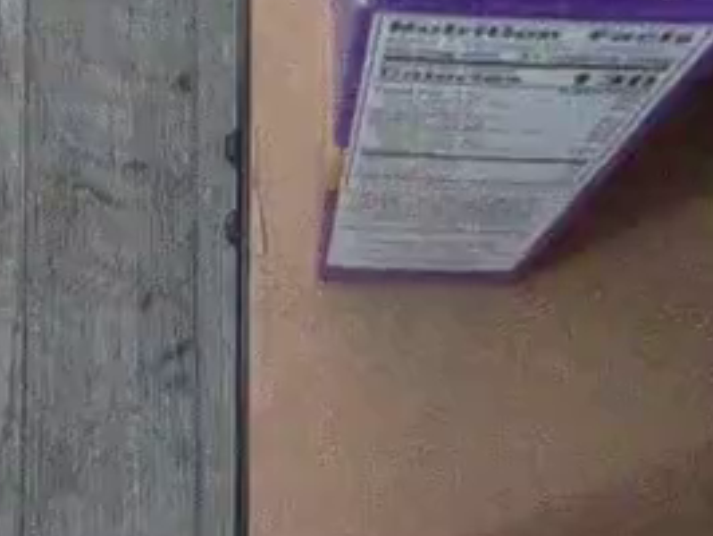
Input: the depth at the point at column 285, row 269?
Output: 38.0 centimetres
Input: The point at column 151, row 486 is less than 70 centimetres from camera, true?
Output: yes
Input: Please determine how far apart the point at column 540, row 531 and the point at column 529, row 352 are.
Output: 4.2 centimetres
